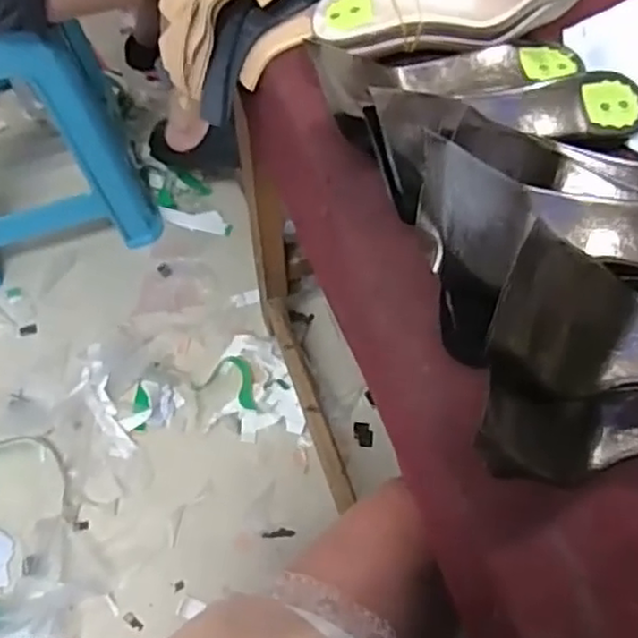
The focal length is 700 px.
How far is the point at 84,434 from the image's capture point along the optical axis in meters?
1.16

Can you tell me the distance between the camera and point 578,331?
39.8 centimetres

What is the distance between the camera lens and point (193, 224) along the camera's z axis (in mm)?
1346

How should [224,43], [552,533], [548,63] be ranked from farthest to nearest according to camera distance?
[224,43] → [548,63] → [552,533]

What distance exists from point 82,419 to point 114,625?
33.9cm

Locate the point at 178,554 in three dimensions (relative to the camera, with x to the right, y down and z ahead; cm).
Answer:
(-22.2, 37.3, 107.8)

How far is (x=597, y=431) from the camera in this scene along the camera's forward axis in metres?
0.42

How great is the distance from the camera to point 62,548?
3.472 feet

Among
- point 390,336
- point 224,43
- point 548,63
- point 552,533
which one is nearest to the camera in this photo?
point 552,533

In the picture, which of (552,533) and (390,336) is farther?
(390,336)

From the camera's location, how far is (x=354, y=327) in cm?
52.2

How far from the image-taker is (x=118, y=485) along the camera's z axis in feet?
3.69

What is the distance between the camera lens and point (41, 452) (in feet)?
3.75

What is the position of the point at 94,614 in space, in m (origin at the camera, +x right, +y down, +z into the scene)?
(-0.337, 0.444, 1.017)

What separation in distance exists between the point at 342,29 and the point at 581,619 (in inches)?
17.80

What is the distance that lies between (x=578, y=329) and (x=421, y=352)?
4.07 inches

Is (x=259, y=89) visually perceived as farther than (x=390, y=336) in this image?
Yes

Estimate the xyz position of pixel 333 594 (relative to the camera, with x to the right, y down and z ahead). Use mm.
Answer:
(10, 204, 500)

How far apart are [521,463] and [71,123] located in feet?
3.20

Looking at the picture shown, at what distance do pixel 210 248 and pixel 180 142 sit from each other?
206mm

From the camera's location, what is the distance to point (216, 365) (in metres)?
1.22

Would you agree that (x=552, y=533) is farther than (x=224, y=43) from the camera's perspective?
No

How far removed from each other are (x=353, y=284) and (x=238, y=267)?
0.83 m
